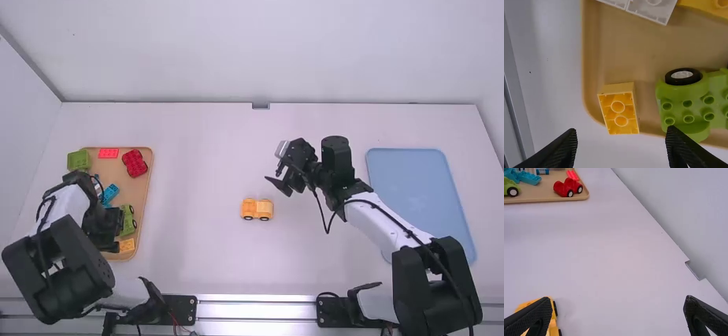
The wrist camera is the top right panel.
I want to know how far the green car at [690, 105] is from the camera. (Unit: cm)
~11.3cm
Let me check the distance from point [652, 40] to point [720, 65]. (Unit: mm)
~65mm
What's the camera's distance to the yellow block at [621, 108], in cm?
~13.1cm
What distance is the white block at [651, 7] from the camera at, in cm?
~10.1cm
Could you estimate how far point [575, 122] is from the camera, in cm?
~17.7cm
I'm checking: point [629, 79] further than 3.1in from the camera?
yes
